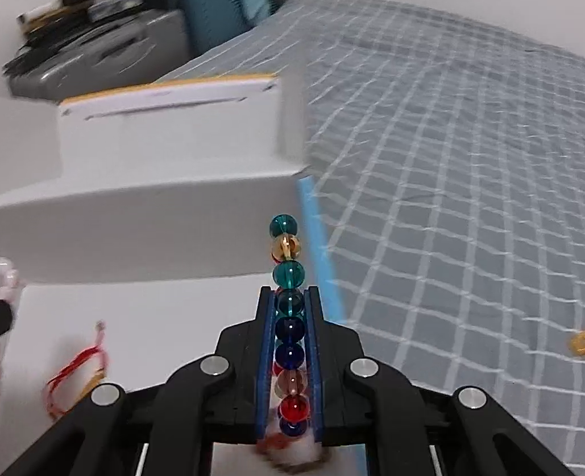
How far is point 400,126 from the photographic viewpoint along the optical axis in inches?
21.92

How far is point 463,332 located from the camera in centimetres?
29.3

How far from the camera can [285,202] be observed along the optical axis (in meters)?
0.286

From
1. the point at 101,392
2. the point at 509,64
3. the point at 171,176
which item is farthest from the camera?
the point at 509,64

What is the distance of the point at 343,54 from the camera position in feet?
2.534

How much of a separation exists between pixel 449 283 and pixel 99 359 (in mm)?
352

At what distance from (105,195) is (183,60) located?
0.734 m

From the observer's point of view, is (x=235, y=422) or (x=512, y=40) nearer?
(x=235, y=422)

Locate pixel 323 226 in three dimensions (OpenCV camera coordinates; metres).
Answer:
(0.035, -0.013, 0.390)

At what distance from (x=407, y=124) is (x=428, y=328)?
1.269ft

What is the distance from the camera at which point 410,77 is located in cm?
68.8

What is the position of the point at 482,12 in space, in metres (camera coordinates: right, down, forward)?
(0.602, -0.693, 0.812)

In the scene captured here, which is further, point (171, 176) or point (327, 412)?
point (171, 176)

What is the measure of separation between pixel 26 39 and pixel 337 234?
2.840 feet

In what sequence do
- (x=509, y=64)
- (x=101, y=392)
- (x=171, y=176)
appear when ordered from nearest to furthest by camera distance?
(x=101, y=392)
(x=171, y=176)
(x=509, y=64)

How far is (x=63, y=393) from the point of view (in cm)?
25.4

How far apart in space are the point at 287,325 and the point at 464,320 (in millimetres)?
264

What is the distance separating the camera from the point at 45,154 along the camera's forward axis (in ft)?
1.327

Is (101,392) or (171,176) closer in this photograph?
(101,392)

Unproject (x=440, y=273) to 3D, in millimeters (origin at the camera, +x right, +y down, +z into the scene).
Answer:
(154, 38, 342)

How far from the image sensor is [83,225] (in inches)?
10.92

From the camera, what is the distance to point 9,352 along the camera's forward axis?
27.3cm

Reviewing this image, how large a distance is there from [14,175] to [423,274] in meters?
0.485
